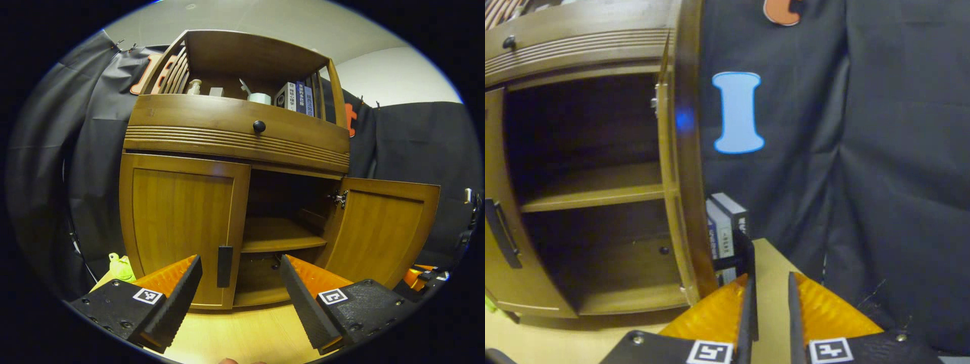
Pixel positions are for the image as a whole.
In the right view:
So how much further back is the spot at pixel 721,16 than the spot at pixel 793,305, then in m? 0.640
Is the black cloth wall at pixel 965,146 less than 0.9 meters away from where the picture was taken? Yes
distance the black cloth wall at pixel 965,146 and the spot at pixel 841,76
I need it in m. 0.604
Find the real distance, not the image one, between the spot at pixel 793,305 and the spot at pixel 943,280. I need it in m. 0.841
